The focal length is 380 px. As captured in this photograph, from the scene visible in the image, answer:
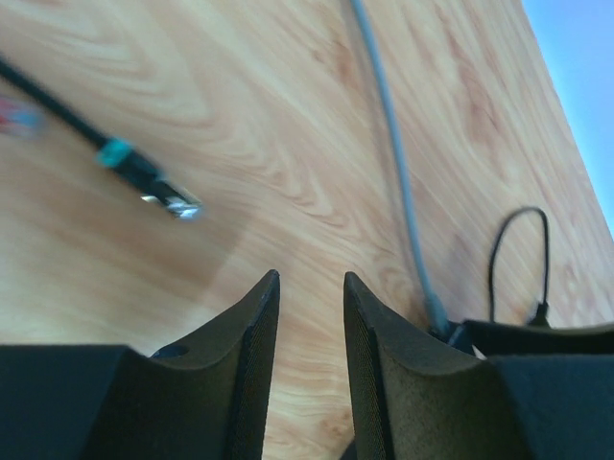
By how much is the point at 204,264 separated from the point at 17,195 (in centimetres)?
7.4

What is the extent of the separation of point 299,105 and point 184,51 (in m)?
0.065

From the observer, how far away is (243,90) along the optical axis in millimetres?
182

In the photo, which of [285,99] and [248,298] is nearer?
[248,298]

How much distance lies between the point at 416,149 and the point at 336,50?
0.311ft

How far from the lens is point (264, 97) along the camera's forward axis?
0.190 meters

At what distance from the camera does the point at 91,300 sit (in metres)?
0.145

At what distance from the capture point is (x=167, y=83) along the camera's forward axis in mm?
159

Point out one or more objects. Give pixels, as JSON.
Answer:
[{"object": "grey cable", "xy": [399, 163]}]

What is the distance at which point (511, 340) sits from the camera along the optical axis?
0.277 meters

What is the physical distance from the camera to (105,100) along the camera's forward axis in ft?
0.473

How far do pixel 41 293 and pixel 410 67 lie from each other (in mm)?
253

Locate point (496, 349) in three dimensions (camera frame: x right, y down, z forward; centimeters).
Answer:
(14.1, 9.0, 28.5)

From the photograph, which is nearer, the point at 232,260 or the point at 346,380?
the point at 232,260

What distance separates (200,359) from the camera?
67 millimetres

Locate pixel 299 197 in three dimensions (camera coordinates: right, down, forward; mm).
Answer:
(-8, -19, 207)

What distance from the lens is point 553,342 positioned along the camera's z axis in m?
0.257

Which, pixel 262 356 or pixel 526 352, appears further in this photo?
pixel 526 352
